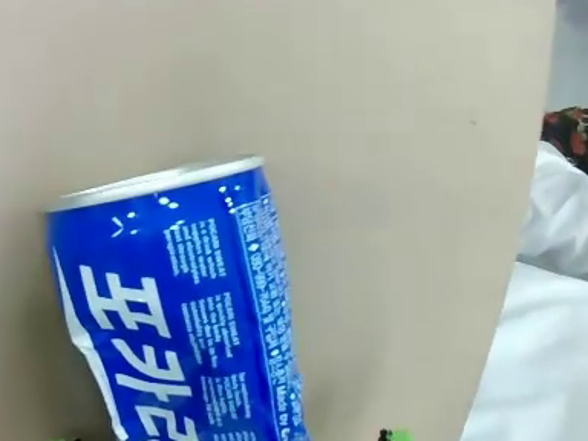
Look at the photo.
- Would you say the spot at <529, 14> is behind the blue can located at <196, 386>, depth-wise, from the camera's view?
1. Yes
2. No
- 1
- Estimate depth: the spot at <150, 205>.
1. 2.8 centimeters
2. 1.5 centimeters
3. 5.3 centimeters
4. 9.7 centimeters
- 4
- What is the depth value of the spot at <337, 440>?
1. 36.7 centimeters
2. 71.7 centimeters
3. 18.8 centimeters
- 3
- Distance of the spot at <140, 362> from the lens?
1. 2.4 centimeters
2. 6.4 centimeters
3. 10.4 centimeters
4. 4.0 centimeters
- 3
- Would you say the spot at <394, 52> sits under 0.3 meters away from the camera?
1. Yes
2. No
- 1
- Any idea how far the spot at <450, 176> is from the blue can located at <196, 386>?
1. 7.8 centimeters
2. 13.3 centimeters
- 2
